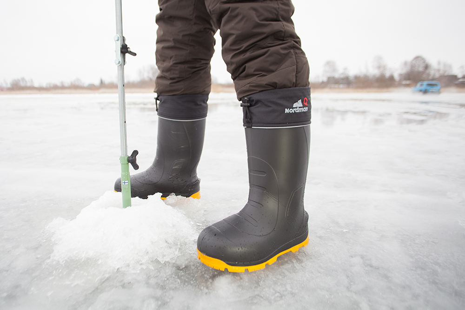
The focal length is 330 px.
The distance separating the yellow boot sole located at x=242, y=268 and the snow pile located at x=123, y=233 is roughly 30.1 centimetres.
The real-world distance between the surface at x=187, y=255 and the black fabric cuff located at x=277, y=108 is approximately 41.2 centimetres.
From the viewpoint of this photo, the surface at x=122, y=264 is 73.7 centimetres away.
